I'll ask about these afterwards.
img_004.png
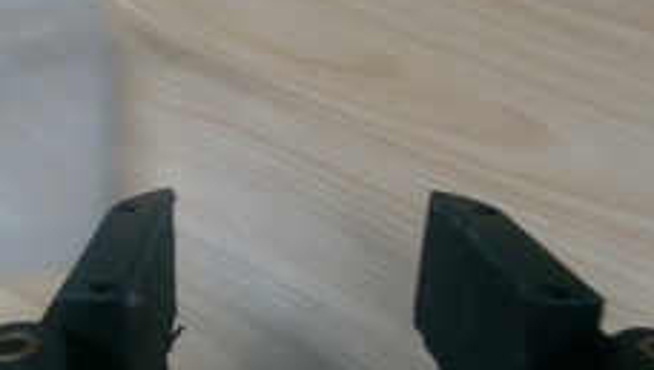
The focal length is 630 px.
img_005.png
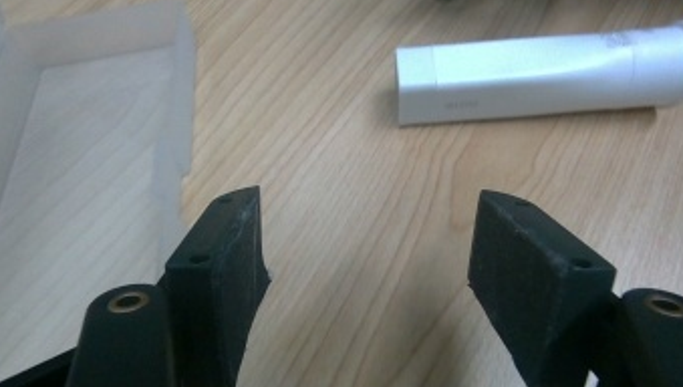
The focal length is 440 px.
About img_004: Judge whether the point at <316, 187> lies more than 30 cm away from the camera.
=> No
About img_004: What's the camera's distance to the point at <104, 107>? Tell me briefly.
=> The camera is 16.5 cm from the point at <104, 107>.
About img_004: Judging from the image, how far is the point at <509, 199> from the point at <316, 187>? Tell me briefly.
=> About 4.6 cm.
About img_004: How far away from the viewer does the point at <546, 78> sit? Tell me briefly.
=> Approximately 18.0 cm.
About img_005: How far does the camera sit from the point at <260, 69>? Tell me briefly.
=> I'd estimate 17.8 cm.
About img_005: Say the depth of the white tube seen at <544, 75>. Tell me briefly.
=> Somewhere near 13.8 cm.
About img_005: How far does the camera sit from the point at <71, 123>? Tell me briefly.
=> Roughly 16.8 cm.
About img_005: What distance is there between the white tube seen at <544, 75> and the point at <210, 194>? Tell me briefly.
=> ~11.4 cm
